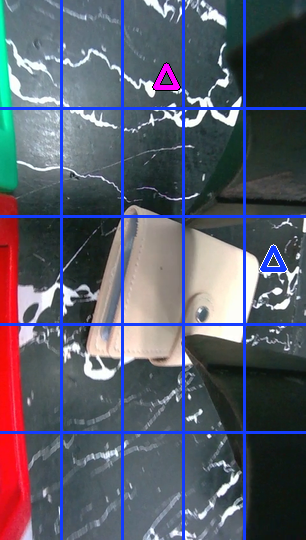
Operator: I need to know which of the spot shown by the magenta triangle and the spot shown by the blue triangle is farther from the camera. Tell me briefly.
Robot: The spot shown by the blue triangle, I'd say.
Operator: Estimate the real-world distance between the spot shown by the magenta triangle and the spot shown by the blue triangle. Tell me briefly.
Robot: That's roughly 6.3 inches.
